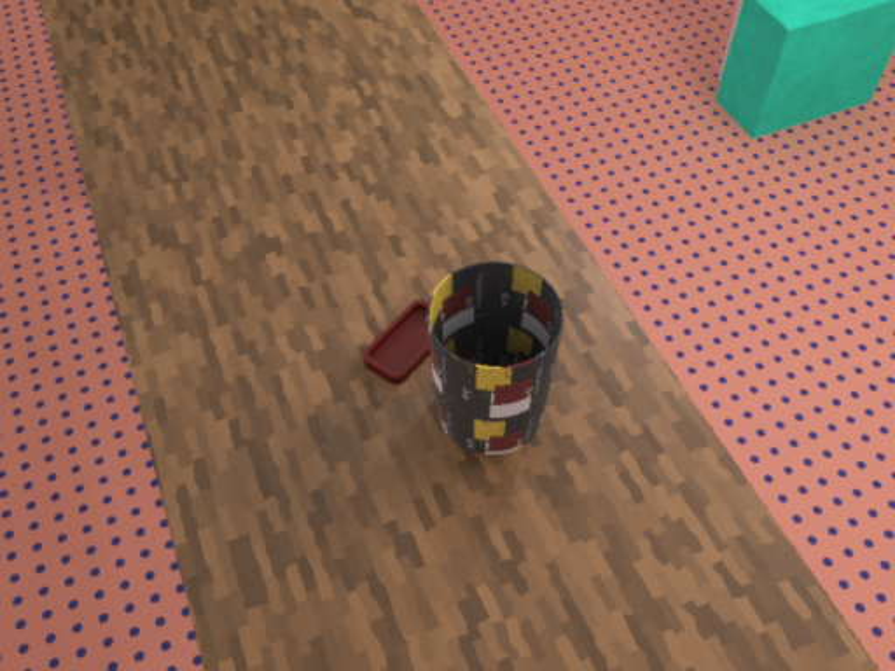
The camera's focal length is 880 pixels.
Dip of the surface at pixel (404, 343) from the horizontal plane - 0°
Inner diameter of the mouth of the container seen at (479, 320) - 125 mm
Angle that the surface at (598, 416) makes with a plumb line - 90°
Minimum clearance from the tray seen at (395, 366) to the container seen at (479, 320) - 40 mm
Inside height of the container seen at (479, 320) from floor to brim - 168 mm
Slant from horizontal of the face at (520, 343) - 87°
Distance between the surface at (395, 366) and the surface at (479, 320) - 122 mm
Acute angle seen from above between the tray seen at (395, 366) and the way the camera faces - 38°
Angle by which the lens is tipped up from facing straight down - 37°
